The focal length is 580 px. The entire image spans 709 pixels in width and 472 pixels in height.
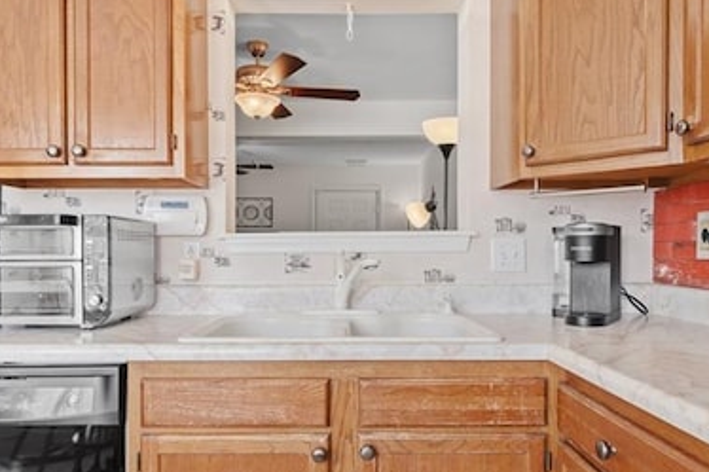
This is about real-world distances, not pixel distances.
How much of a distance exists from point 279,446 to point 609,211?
4.59ft

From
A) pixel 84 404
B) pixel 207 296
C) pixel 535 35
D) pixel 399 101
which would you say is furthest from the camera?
pixel 399 101

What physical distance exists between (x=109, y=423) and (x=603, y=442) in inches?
43.1

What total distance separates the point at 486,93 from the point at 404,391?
117cm

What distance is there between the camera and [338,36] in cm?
357

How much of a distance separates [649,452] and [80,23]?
1805mm

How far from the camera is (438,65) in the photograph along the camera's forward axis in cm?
412

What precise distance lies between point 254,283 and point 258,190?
4.94 metres

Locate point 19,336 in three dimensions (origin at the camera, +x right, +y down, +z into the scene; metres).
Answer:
(-0.87, 0.26, 1.50)

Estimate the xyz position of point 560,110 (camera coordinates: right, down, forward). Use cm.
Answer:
(58, -35, 167)

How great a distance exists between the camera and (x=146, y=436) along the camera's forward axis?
137 cm

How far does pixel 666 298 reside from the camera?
193cm

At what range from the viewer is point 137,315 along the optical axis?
1884 mm

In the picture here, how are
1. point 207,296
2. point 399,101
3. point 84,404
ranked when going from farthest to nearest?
point 399,101 → point 207,296 → point 84,404

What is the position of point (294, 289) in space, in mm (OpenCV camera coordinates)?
(-210, 187, 2025)

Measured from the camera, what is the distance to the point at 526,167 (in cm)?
176

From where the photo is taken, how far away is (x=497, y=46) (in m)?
1.96

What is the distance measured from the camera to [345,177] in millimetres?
6736

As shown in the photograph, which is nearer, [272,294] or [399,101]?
[272,294]

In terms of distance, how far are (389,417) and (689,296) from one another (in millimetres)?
1066

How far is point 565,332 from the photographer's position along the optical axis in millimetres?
1591

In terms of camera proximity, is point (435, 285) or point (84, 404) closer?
point (84, 404)

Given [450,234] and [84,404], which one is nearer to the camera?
[84,404]
